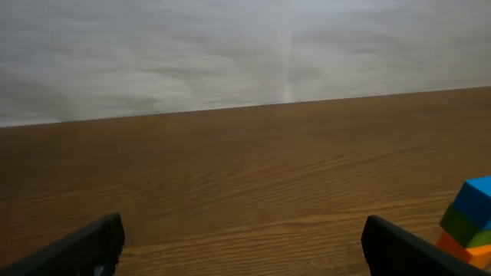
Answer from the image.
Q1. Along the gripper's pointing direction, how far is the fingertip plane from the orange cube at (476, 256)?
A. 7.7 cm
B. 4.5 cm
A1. A. 7.7 cm

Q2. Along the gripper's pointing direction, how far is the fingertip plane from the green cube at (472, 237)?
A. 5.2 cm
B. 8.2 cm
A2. B. 8.2 cm

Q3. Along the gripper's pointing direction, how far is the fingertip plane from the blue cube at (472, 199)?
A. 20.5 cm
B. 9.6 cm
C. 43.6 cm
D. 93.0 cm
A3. B. 9.6 cm

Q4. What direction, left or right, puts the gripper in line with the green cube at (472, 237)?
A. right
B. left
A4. A. right

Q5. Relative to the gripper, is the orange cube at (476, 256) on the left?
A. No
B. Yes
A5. A. No

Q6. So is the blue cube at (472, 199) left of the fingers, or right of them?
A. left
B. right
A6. B. right

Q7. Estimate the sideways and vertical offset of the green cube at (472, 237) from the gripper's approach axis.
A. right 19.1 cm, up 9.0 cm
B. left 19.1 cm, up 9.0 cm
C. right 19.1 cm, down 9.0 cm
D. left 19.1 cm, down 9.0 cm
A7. C. right 19.1 cm, down 9.0 cm

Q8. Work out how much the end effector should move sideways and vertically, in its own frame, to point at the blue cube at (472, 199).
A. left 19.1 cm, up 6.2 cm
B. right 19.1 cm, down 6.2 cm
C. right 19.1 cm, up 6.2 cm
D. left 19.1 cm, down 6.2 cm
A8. B. right 19.1 cm, down 6.2 cm

